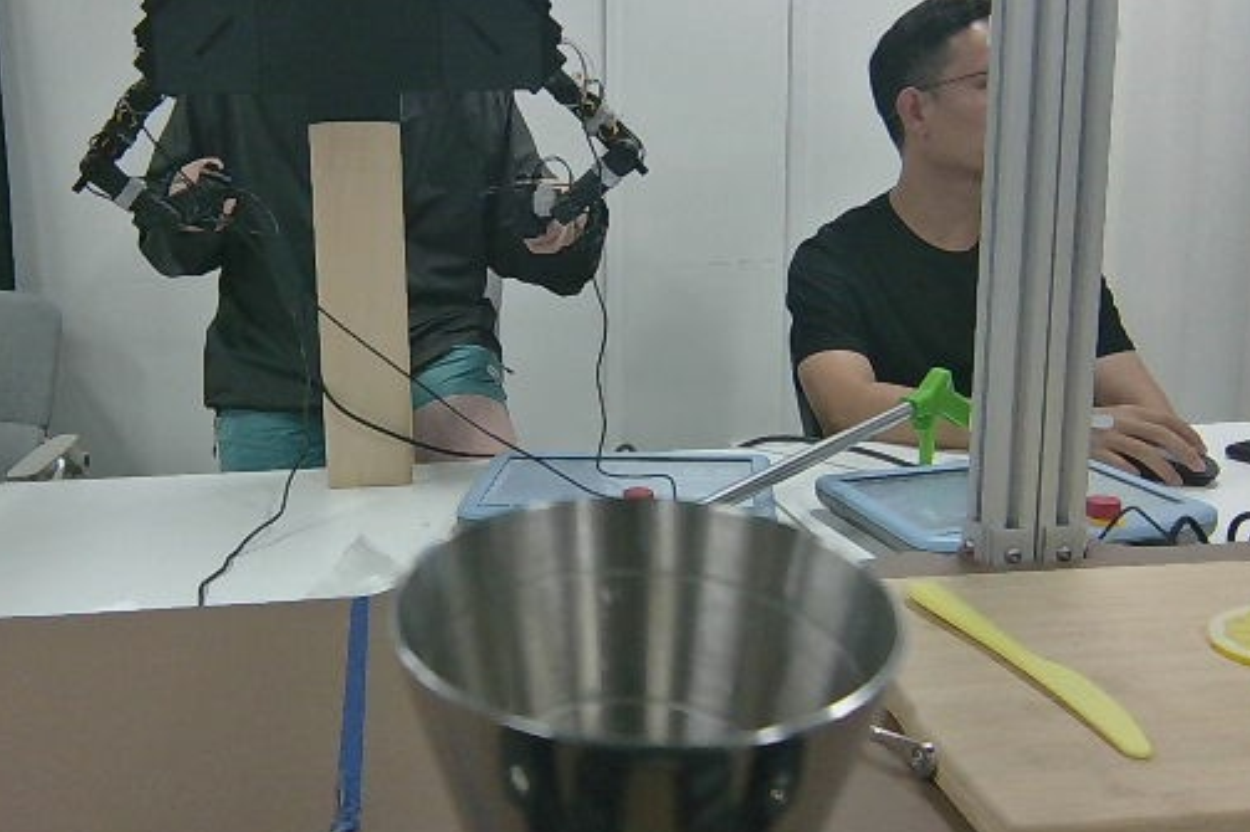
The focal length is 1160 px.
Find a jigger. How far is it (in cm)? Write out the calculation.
Pixel: (674, 793)
Edges: (423, 723), (868, 723)
Size in pixels = 868 - 423 = 445 px
True size ≈ 8.2 cm
Distance = focal length * true size / size in pixels = 1160 * 8.2 / 445 = 21.4 cm
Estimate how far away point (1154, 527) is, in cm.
99.6
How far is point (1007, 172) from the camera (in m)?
0.65
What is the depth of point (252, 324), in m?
1.62
